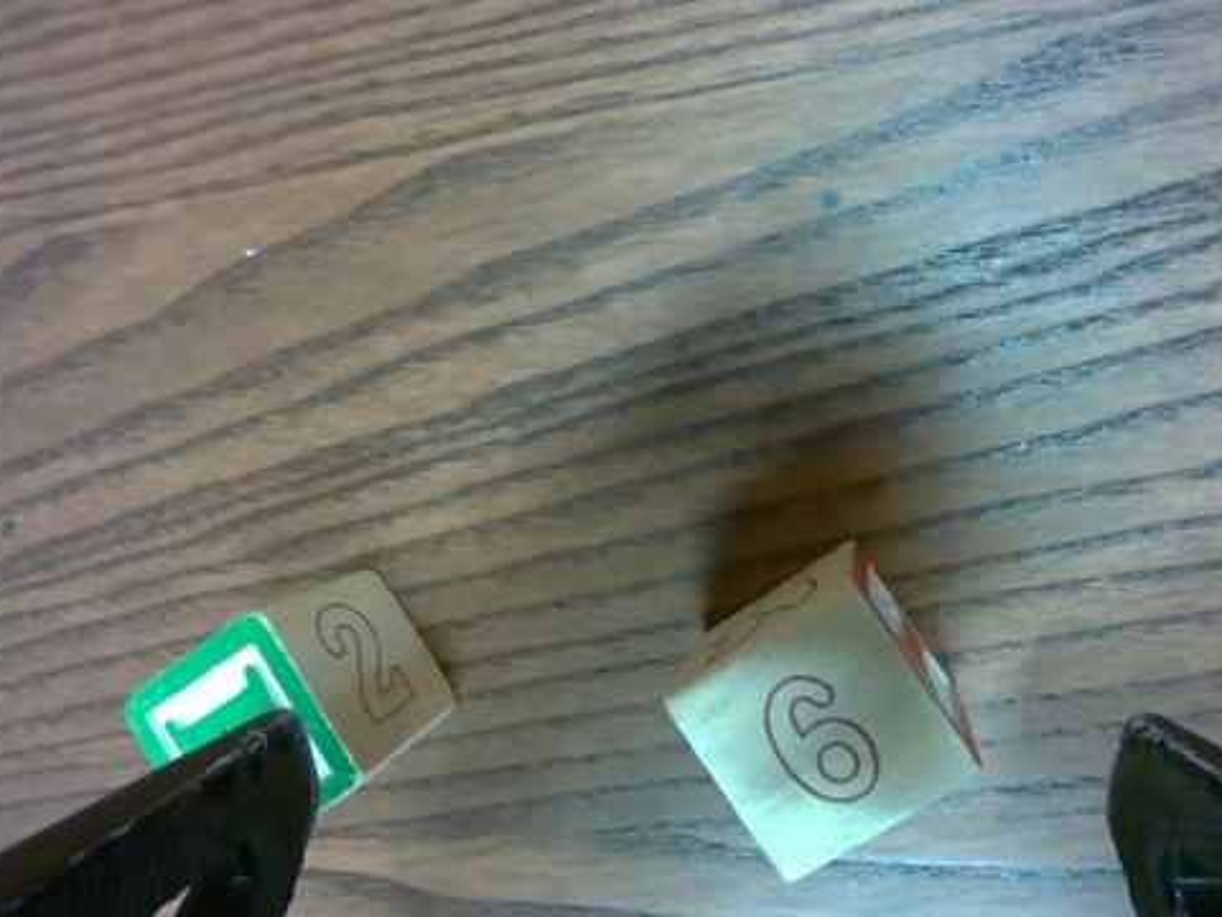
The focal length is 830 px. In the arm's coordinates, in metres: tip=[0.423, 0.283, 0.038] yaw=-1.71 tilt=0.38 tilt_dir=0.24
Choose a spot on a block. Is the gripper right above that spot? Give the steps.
Block: pixel (327, 658)
Where the gripper would land: (720, 718)
Error right in the picture: about -0.062 m
Error up in the picture: about 0.001 m
Picture right, in the arm's axes = (cos(yaw), sin(yaw)) = (cos(-1.71), sin(-1.71)) = (-0.139, -0.990)
Picture up, in the arm's axes = (-sin(yaw), cos(yaw)) = (0.990, -0.139)
Move = error right * picture right + error up * picture up = -0.062 * (-0.139, -0.990) + 0.001 * (0.990, -0.139) = (0.010, 0.061) m
Goal = tip + move = (0.423, 0.283) + (0.010, 0.061) = (0.433, 0.344) m
Length of the move = sqrt(0.010^2 + 0.061^2) = 0.062 m
Lined up (within 0.02 m)? 0.062 >= 0.02, so no
